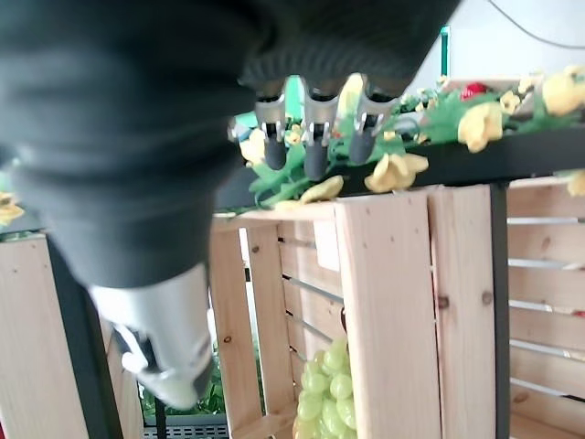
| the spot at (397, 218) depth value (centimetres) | 14.5 |
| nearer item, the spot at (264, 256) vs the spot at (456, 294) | spot at (456, 294) |
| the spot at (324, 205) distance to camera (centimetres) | 14.9 |
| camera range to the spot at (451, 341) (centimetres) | 16.0 |
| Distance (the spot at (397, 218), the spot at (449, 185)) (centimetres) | 5.3 |
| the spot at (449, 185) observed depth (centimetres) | 17.1 |
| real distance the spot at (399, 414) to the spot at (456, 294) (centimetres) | 7.1 |
